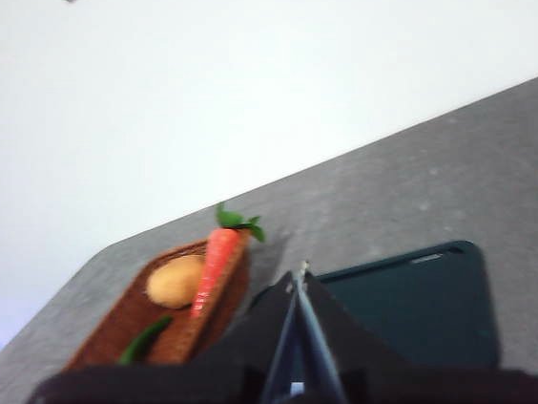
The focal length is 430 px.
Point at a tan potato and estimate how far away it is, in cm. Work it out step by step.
Position in the image: (172, 284)
Opposite edges: (167, 307), (179, 257)
Apparent span = √((179 − 167)² + (307 − 257)²) = 51 px
Actual span ≈ 6.5 cm
Distance = focal length × actual span ÷ apparent span = 430 × 6.5 ÷ 51 = 54.8 cm
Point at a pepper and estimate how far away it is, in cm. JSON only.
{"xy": [138, 348], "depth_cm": 49.0}
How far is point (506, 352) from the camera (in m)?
0.32
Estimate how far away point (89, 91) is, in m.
0.84
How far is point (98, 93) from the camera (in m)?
0.84
